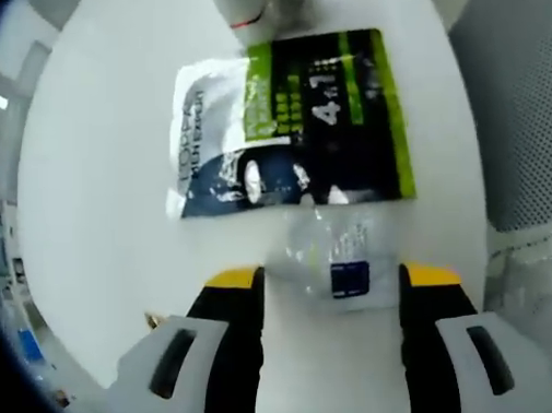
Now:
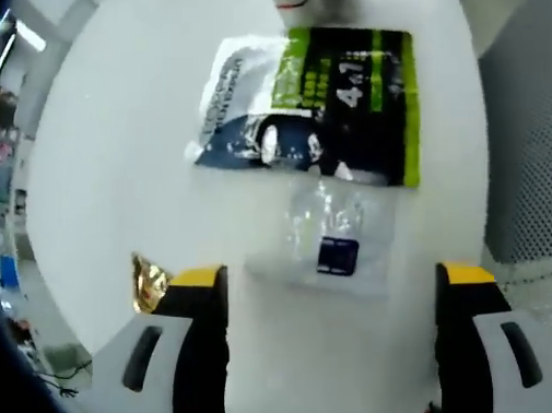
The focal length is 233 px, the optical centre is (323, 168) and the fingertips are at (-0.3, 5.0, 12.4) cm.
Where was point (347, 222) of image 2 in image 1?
[352, 245]
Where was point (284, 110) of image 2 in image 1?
[260, 142]
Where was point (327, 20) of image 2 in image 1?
[287, 29]
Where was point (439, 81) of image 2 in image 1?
[417, 75]
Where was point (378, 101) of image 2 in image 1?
[358, 111]
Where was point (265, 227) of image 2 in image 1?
[270, 266]
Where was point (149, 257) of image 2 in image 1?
[161, 314]
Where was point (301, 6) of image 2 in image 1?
[256, 20]
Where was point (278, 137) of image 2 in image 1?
[260, 171]
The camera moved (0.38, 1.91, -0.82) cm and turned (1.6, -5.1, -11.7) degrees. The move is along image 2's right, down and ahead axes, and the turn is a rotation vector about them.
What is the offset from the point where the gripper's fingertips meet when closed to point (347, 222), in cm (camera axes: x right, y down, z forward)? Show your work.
In image 1: (352, 245)
Lens distortion: small
Corrected for the turn = (352, 245) rotated by (-1.6, 5.1, 11.7) degrees = (356, 260)
Disparity in y = 260 - 222 = 38 px
Pixels from centre = 260 - 168 = 92 px
Depth = (focal length * move down - pixels from centre * move ahead) / disparity = (233 * 1.91 - 92 * (-0.82)) / 38 = (445.03 - (-75.44)) / 38 = 520.47 / 38 = 13.7 cm
Right of the camera = (x - centre x) * depth / focal length = (347 - 323) * 13.7 / 233 = 1.4 cm
Down from the camera = (y - centre y) * depth / focal length = (222 - 168) * 13.7 / 233 = 3.2 cm
Offset = (right, down, depth) - fingertips = (1.4, 3.2, 13.7) - (-0.3, 5.0, 12.4) = (1.7, -1.8, 1.3) cm
Between the fingers? no
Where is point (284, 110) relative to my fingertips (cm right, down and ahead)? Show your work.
In image 1: (260, 142)
Lens distortion: small
Corrected for the turn = (260, 142) rotated by (-1.6, 5.1, 11.7) degrees = (288, 139)
Disparity in y = 139 - 110 = 29 px
Pixels from centre = 139 - 168 = -29 px
Depth = (focal length * move down - pixels from centre * move ahead) / disparity = (233 * 1.91 - (-29) * (-0.82)) / 29 = (445.03 - 23.78) / 29 = 421.25 / 29 = 14.5 cm
Right of the camera = (x - centre x) * depth / focal length = (284 - 323) * 14.5 / 233 = -2.4 cm
Down from the camera = (y - centre y) * depth / focal length = (110 - 168) * 14.5 / 233 = -3.6 cm
Offset = (right, down, depth) - fingertips = (-2.4, -3.6, 14.5) - (-0.3, 5.0, 12.4) = (-2.1, -8.6, 2.1) cm
Between the fingers? no
